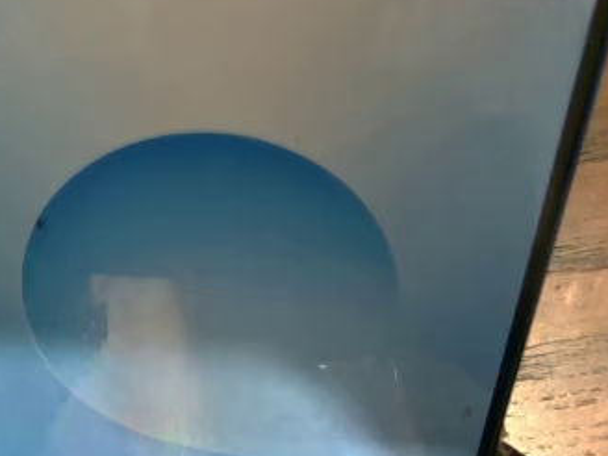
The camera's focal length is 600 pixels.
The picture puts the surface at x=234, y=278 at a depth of 71 millimetres.
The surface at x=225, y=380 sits 77 millimetres from the camera.
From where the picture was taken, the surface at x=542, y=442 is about 98 millimetres away.
